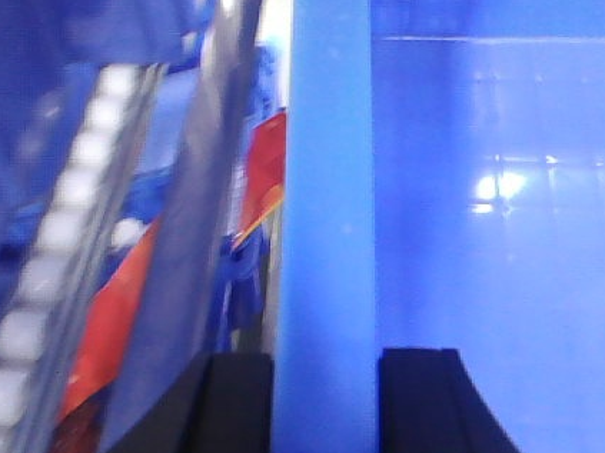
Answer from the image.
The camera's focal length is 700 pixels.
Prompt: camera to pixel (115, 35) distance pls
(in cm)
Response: 49.0 centimetres, roughly.

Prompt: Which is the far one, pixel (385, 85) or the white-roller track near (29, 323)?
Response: That's the white-roller track near (29, 323).

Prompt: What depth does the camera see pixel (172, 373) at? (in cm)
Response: Depth: 34.4 centimetres.

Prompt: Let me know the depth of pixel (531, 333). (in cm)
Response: About 27.3 centimetres from the camera.

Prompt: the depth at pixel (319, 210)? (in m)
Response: The camera is 0.139 metres from pixel (319, 210).

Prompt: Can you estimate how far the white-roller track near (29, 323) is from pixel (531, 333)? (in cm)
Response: Around 27.7 centimetres.

